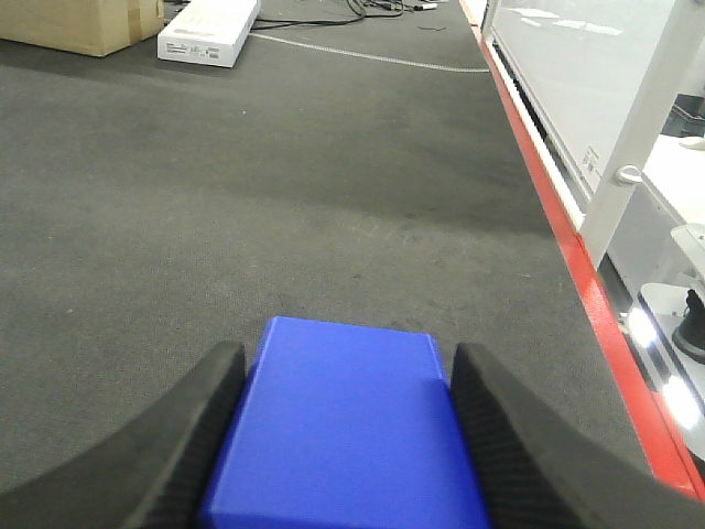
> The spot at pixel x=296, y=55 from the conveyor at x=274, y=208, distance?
675 mm
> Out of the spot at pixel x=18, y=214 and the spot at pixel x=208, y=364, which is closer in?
The spot at pixel x=208, y=364
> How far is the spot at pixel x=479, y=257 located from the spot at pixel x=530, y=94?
620 mm
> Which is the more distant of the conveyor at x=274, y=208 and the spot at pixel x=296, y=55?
The spot at pixel x=296, y=55
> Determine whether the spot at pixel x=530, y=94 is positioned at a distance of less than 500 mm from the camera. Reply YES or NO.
NO
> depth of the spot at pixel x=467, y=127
958 mm
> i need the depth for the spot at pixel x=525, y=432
84 mm
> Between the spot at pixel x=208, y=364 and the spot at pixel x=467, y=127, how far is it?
911 mm
